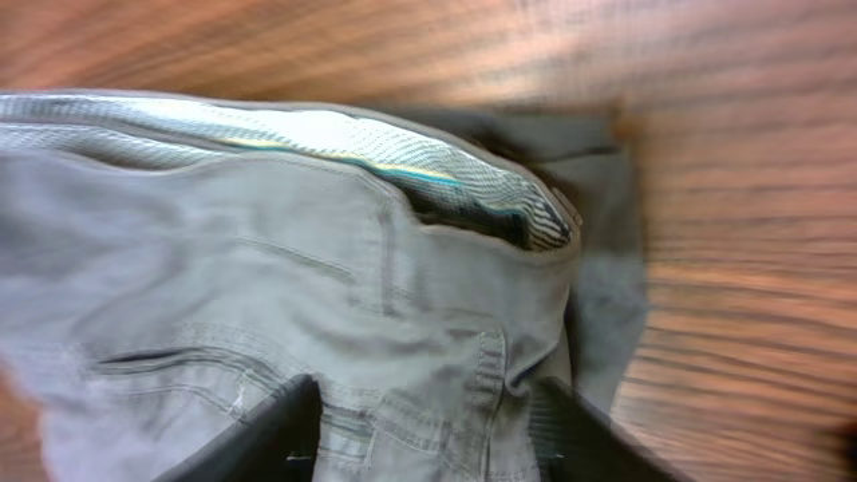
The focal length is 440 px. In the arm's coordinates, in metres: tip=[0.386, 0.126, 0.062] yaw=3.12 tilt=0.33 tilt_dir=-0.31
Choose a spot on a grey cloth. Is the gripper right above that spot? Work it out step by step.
Grey cloth: pixel (251, 245)
Where the gripper would land: (480, 286)
Gap right in the picture ≈ -0.100 m
Gap up in the picture ≈ 0.000 m
Picture right, in the arm's axes = (cos(yaw), sin(yaw)) = (cos(3.12), sin(3.12)) = (-1.000, 0.022)
Picture up, in the arm's axes = (-sin(yaw), cos(yaw)) = (-0.022, -1.000)
Move = gap right × picture right + gap up × picture up = -0.100 × (-1.000, 0.022) + 0.000 × (-0.022, -1.000) = (0.100, -0.002) m
Target = tip + move = (0.386, 0.126) + (0.100, -0.002) = (0.486, 0.124) m
Distance to move = √(0.100² + (-0.002)²) = 0.100 m
Lined up (within 0.02 m)? 0.100 ≥ 0.02, so no
